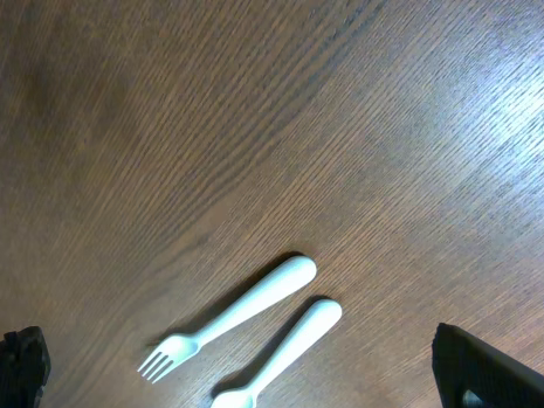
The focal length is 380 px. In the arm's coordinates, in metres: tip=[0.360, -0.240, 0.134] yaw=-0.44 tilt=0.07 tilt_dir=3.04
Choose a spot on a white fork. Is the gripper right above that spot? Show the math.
White fork: pixel (293, 275)
Where the gripper would land: (247, 164)
Error right in the picture ~ 0.031 m
Error up in the picture ~ -0.073 m
Picture right, in the arm's axes = (cos(yaw), sin(yaw)) = (cos(-0.44), sin(-0.44)) = (0.905, -0.426)
Picture up, in the arm's axes = (-sin(yaw), cos(yaw)) = (0.426, 0.905)
Move = error right * picture right + error up * picture up = 0.031 * (0.905, -0.426) + (-0.073) * (0.426, 0.905) = (-0.003, -0.079) m
New position = tip + move = (0.360, -0.240) + (-0.003, -0.079) = (0.357, -0.319) m
Distance to move = sqrt((-0.003)**2 + (-0.079)**2) = 0.079 m
Lined up (within 0.02 m)? 0.079 >= 0.02, so no
